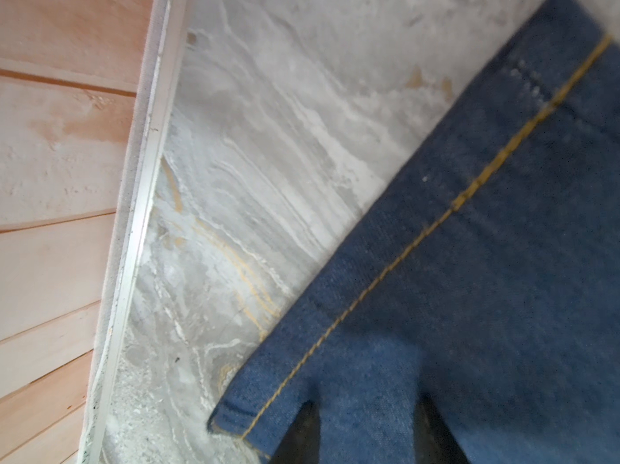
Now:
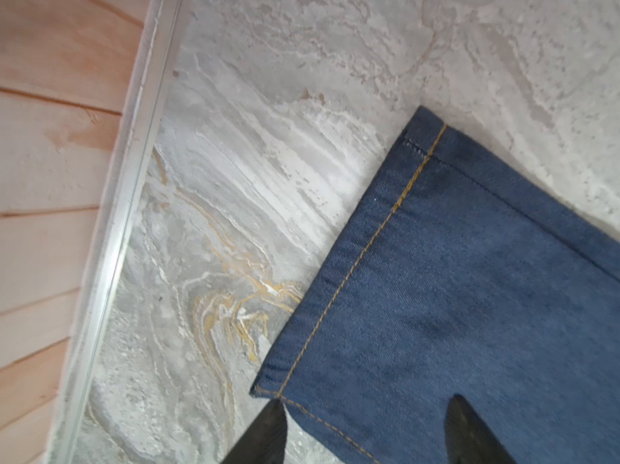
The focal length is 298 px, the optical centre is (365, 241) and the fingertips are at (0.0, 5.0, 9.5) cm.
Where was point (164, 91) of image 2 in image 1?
[178, 67]
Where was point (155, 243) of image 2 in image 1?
[168, 290]
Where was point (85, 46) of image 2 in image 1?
out of view
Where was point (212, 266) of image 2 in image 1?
[245, 333]
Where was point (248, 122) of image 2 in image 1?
[306, 125]
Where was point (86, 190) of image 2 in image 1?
[97, 193]
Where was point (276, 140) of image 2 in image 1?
[353, 160]
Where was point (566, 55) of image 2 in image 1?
out of view
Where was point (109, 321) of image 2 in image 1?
[119, 371]
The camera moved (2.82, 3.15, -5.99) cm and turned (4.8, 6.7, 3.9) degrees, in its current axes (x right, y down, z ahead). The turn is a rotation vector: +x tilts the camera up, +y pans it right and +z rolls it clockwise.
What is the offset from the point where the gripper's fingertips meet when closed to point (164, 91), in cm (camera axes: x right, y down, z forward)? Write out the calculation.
In image 1: (178, 67)
Lens distortion: small
Corrected for the turn = (178, 67) rotated by (-4.8, -6.7, -3.9) degrees = (124, 100)
Parallax in x = 124 - 164 = -40 px
Pixels from centre = 124 - 365 = -241 px
Depth = (focal length * move right - pixels from centre * move ahead) / parallax = (298 * 2.82 - (-241) * (-5.99)) / (-40) = (840.36 - 1443.59) / (-40) = -603.23 / (-40) = 15.1 cm
Right of the camera ≈ -10.3 cm
Down from the camera ≈ -7.1 cm
Offset = (right, down, depth) - fingertips = (-10.3, -7.1, 15.1) - (0.0, 5.0, 9.5) = (-10.3, -12.1, 5.6) cm
Between the fingers? no
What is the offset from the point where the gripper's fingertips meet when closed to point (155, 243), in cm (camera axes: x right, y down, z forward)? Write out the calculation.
In image 1: (168, 290)
Lens distortion: small
Corrected for the turn = (168, 290) rotated by (-4.8, -6.7, -3.9) degrees = (114, 338)
Parallax in y = 338 - 243 = 95 px
Pixels from centre = 338 - 241 = 97 px
Depth = (focal length * move down - pixels from centre * move ahead) / parallax = (298 * 3.15 - 97 * (-5.99)) / 95 = (938.7 - (-581.03)) / 95 = 1519.73 / 95 = 16.0 cm
Right of the camera = (x - centre x) * depth / focal length = (155 - 365) * 16.0 / 298 = -11.3 cm
Down from the camera = (y - centre y) * depth / focal length = (243 - 241) * 16.0 / 298 = 0.1 cm
Offset = (right, down, depth) - fingertips = (-11.3, 0.1, 16.0) - (0.0, 5.0, 9.5) = (-11.3, -4.9, 6.5) cm
Between the fingers? no
